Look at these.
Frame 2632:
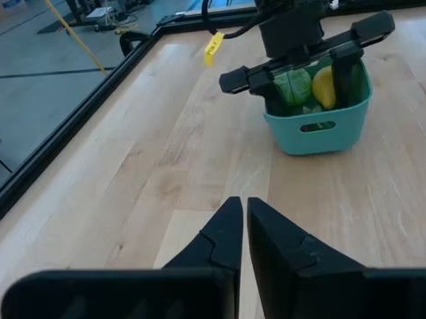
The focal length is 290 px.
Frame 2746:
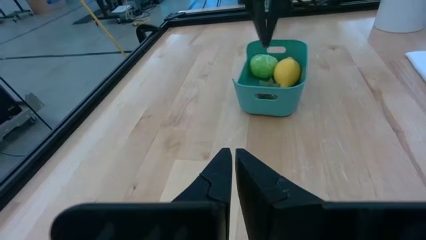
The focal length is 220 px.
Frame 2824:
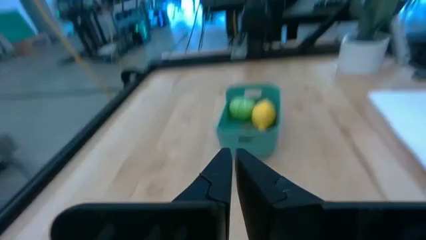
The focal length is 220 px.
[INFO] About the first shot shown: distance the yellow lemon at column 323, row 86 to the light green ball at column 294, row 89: 1.3in.
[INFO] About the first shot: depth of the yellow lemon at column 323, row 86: 12.6in.
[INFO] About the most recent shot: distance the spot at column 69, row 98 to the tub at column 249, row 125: 134.4in.
